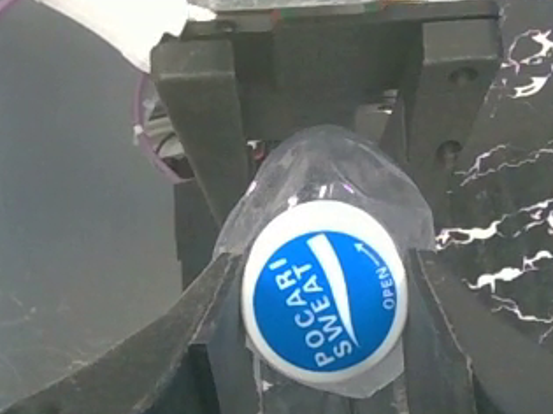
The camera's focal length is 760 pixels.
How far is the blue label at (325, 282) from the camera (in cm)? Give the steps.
Physical size ≈ 2.3 cm
Edges: (325, 232), (325, 371)
Apparent size = 371 - 232 = 139 px
Distance from the camera = focal length * physical size / apparent size = 760 * 2.3 / 139 = 12.6 cm
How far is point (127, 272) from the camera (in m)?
0.598
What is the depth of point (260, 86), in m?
0.229
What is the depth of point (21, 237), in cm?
64.1
